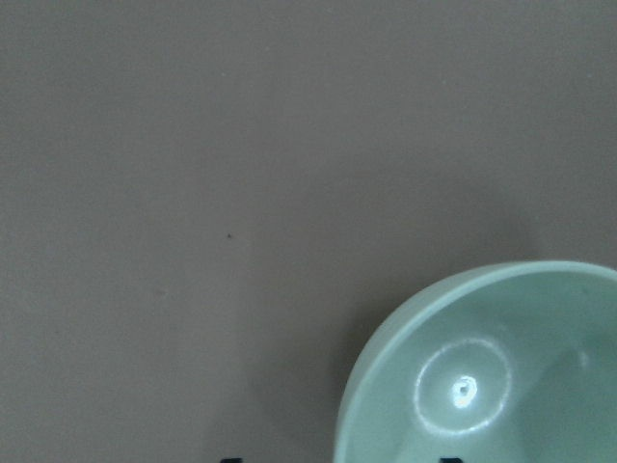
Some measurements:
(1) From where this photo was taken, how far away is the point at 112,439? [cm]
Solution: about 19.0 cm
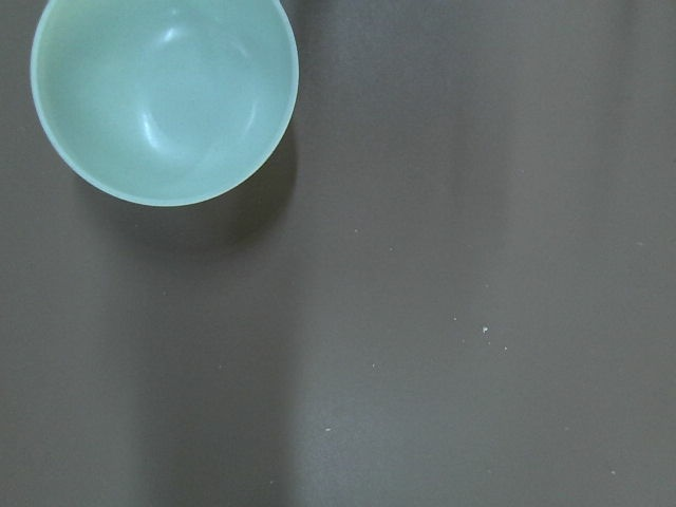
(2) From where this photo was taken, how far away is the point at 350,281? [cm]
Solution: about 30.4 cm
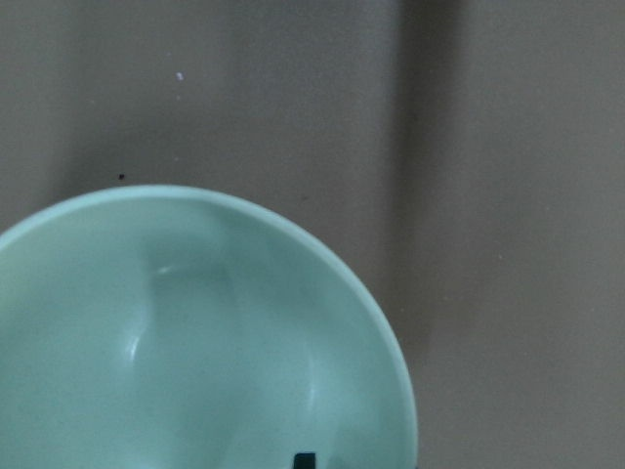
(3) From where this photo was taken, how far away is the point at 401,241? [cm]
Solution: about 17.4 cm
